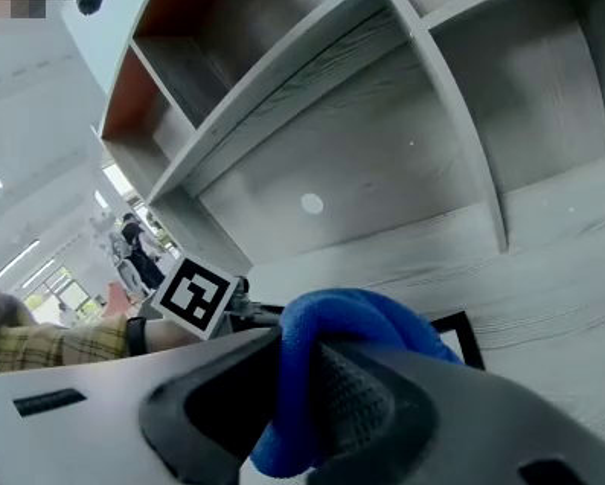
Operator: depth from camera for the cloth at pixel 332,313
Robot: 10.1 cm.
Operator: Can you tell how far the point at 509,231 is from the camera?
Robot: 25.6 cm.
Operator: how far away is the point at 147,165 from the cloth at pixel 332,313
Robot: 63.9 cm.
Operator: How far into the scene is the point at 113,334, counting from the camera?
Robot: 18.9 cm.
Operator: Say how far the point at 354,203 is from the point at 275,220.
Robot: 20.6 cm.
